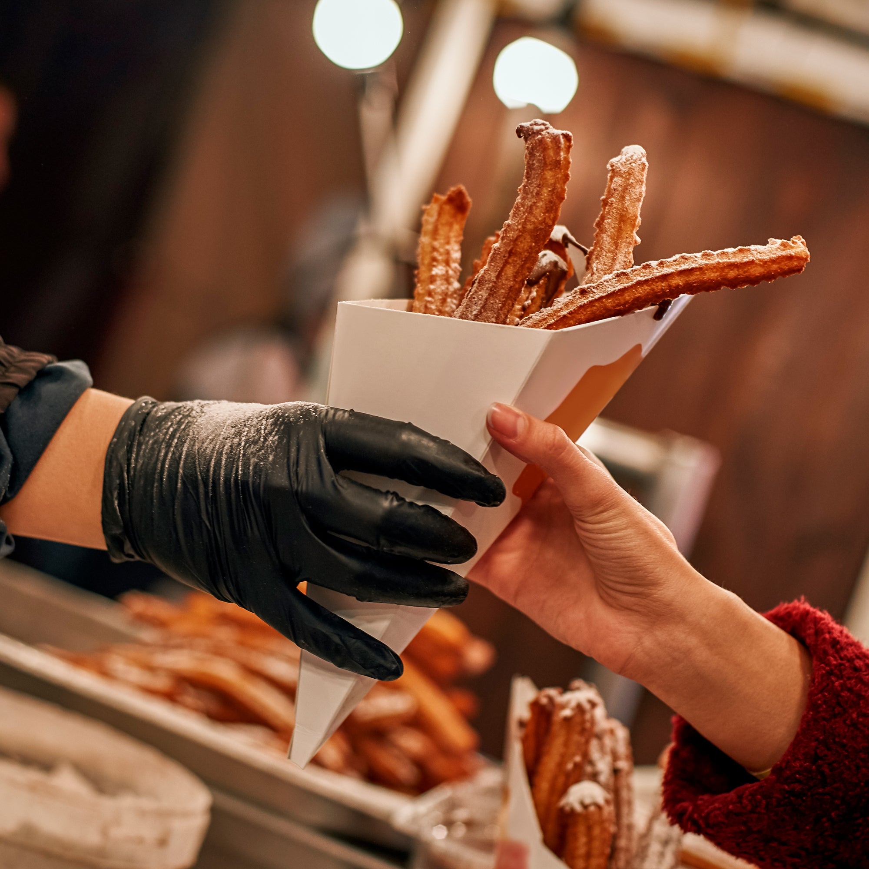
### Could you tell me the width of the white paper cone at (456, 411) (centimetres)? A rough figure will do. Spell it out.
ten centimetres

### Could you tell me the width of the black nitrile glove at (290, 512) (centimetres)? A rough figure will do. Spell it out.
ten centimetres

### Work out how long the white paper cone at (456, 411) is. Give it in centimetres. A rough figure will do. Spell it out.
twenty-one centimetres

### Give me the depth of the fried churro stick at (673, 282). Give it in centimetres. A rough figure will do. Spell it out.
forty-six centimetres

